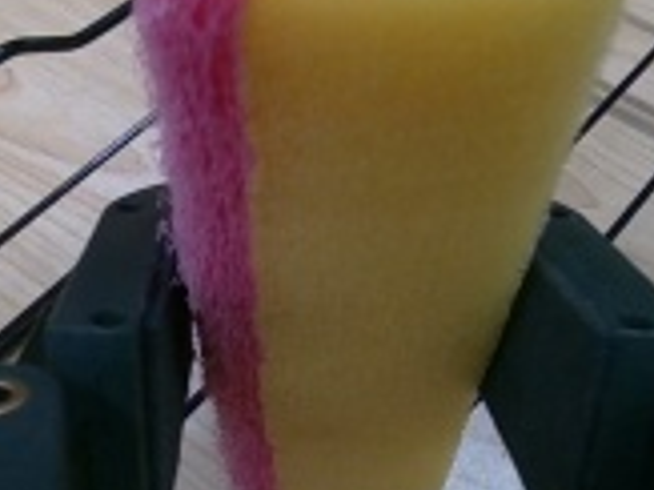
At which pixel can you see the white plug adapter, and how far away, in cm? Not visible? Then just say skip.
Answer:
skip
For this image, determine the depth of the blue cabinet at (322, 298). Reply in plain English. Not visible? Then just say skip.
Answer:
skip
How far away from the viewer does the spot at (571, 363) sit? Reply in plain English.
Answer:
Around 7.7 centimeters.
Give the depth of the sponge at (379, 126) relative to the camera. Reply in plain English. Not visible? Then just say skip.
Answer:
It's 4.9 centimeters away.
